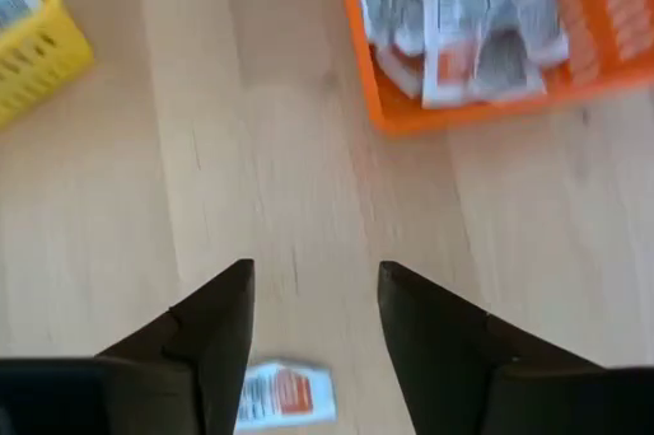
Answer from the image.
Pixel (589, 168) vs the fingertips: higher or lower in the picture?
higher
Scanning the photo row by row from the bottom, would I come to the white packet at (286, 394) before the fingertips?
yes
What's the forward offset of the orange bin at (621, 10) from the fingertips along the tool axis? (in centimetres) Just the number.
9.4
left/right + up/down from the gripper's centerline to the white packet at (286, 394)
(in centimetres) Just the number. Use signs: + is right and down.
-0.8, 9.0
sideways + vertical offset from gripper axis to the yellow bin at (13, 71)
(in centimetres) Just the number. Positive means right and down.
-13.0, -5.2
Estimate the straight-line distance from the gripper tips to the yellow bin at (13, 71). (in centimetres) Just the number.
17.0
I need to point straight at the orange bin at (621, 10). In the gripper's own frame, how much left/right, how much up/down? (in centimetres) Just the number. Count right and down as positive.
13.3, -7.6
